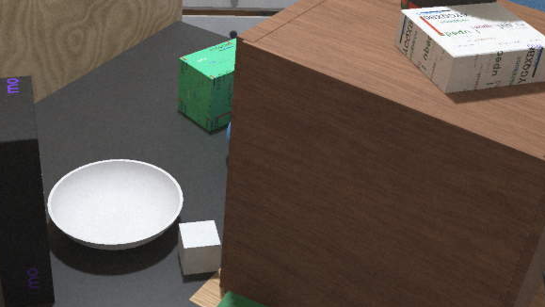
From the camera, how far is the spot at pixel (263, 162)? 58.8 cm
what is distance between the box at (15, 190) and the cube at (199, 247) 18.3 cm
If I drew a straight line from the spot at pixel (263, 162) to the spot at pixel (55, 275), how long would it be? 24.8 cm
